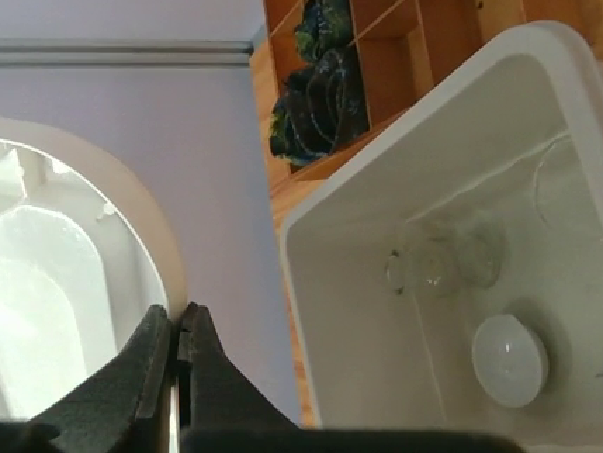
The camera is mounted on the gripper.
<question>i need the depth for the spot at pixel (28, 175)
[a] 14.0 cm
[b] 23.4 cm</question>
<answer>a</answer>
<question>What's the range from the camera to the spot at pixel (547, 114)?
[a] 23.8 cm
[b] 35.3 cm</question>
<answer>b</answer>
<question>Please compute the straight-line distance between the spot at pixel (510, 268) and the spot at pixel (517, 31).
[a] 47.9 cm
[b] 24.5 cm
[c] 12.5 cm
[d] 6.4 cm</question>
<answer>b</answer>
